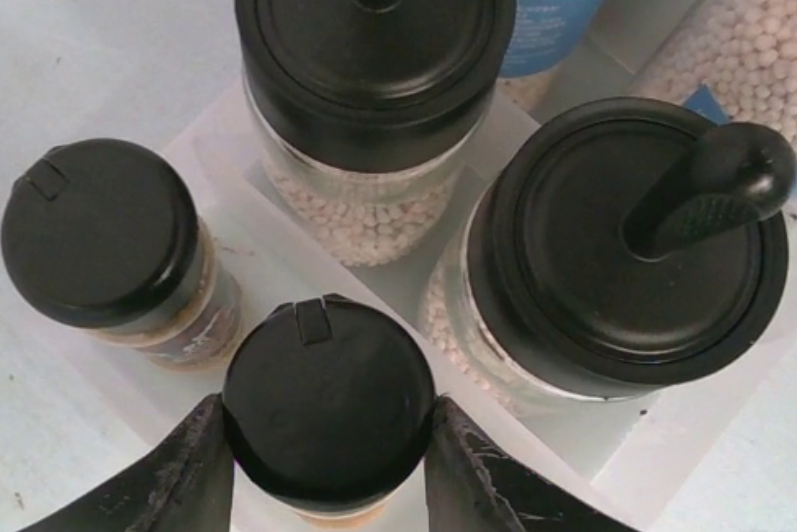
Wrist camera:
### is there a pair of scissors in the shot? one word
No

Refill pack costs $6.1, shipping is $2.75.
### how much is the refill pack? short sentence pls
The refill pack costs $6.1.

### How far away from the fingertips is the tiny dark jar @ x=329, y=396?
1.8cm

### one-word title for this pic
Containers

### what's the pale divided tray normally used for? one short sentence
It's used to hold containers and keep them organised.

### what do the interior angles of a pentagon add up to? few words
540 degrees

